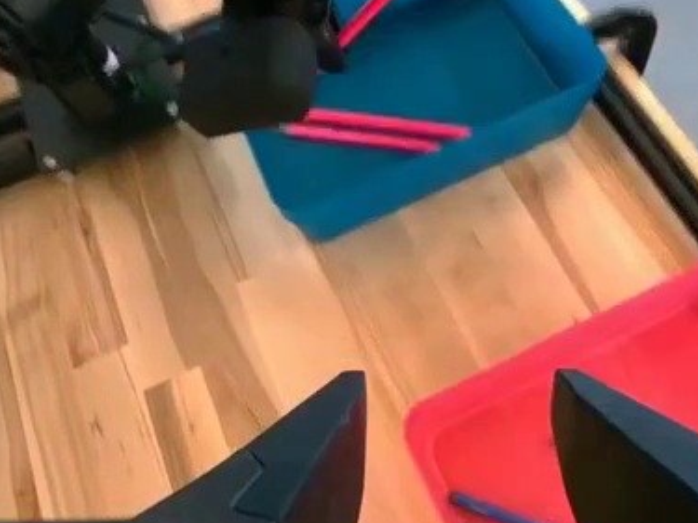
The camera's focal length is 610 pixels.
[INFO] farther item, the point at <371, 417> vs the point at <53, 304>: point at <53, 304>
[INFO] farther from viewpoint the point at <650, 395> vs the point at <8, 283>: point at <8, 283>
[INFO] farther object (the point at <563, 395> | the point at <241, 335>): point at <241, 335>
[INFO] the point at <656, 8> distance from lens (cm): 164.8
